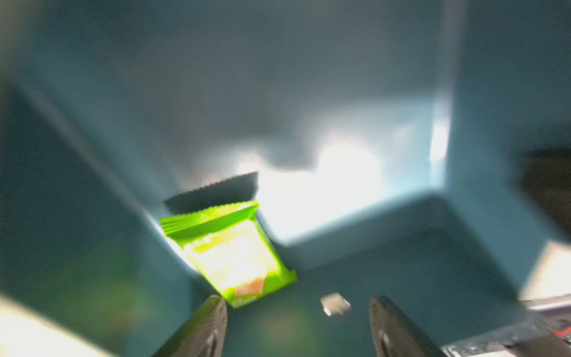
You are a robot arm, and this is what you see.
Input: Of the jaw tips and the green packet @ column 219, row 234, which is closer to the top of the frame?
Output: the green packet @ column 219, row 234
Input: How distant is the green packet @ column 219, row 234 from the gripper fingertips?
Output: 0.068 m
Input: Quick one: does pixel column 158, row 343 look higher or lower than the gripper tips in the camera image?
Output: lower
